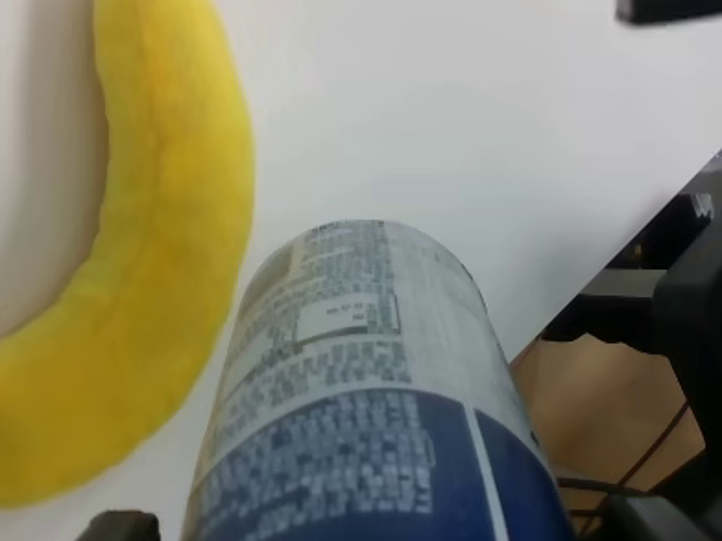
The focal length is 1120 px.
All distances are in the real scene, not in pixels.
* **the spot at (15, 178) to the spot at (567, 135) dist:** 10.4 inches.
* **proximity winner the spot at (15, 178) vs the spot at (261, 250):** The spot at (15, 178).
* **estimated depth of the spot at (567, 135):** 20.2 inches.
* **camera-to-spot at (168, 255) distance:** 13.0 inches.
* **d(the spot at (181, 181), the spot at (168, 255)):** 0.9 inches.
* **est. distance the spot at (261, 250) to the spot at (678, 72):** 10.6 inches.
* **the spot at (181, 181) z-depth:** 13.1 inches.
